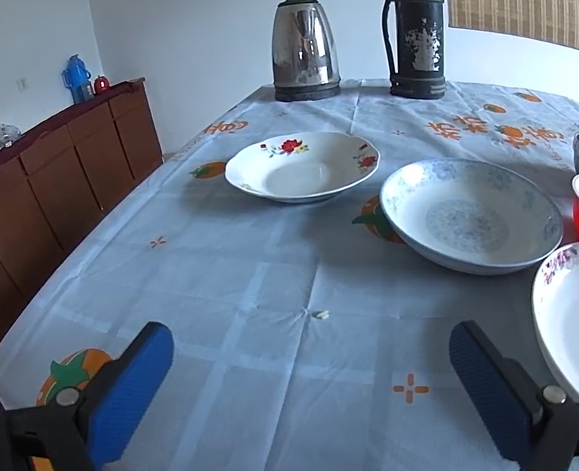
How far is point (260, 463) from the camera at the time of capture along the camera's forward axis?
15.3 centimetres

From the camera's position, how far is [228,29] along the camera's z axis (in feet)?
6.051

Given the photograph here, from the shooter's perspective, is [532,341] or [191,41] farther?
[191,41]

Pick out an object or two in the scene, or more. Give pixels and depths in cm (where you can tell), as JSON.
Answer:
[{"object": "brown sideboard", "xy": [19, 194]}, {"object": "red-flowered plate", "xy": [303, 167], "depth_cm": 41.9}, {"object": "blue-patterned plate", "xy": [472, 216], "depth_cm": 29.1}, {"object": "tablecloth", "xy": [265, 293], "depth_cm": 25.9}, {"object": "dark thermos", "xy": [415, 28], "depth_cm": 56.1}, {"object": "steel kettle", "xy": [306, 49], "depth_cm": 65.8}]

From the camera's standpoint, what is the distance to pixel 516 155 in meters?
0.394

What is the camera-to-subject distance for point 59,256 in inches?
66.11

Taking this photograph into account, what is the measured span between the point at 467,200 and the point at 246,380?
274mm

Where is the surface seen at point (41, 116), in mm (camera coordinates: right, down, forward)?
(-1803, -832, 1797)

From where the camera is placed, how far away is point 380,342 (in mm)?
207

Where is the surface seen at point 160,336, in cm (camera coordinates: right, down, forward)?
(-4.3, 3.3, 10.1)

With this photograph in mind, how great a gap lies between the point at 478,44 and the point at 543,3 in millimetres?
564

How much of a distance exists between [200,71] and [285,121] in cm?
185.9

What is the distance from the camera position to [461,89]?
0.717 m

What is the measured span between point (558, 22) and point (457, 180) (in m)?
2.066

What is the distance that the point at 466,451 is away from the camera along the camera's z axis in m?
0.136

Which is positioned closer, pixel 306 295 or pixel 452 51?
pixel 306 295

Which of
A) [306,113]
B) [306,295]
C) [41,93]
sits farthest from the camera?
[41,93]

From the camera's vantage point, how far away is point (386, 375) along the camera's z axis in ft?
0.614
